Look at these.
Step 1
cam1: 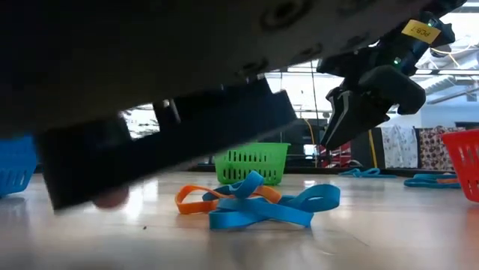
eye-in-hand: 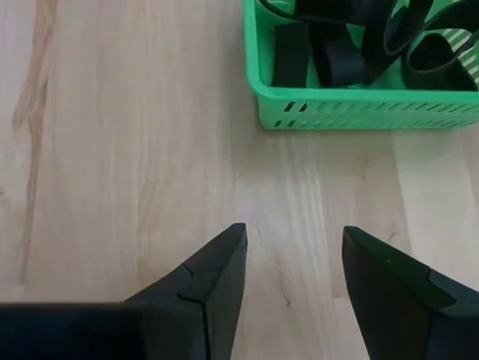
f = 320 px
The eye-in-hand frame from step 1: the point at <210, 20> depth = 19.3 cm
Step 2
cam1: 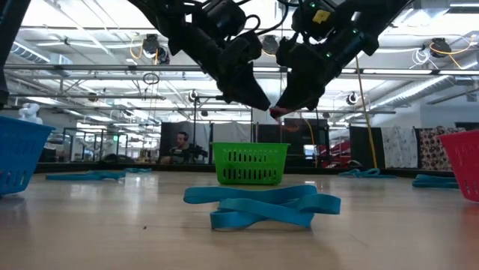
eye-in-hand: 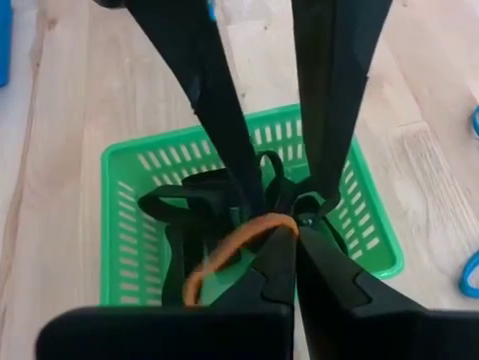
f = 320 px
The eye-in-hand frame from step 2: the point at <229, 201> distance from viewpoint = 20.8 cm
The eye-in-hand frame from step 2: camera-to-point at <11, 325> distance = 22.5 cm
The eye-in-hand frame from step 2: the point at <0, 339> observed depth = 22.2 cm
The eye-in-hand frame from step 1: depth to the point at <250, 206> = 16.5 cm
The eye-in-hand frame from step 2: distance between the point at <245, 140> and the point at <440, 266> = 18.6 cm
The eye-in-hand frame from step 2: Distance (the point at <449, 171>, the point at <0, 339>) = 32.9 cm
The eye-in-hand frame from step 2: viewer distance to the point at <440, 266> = 19.8 cm
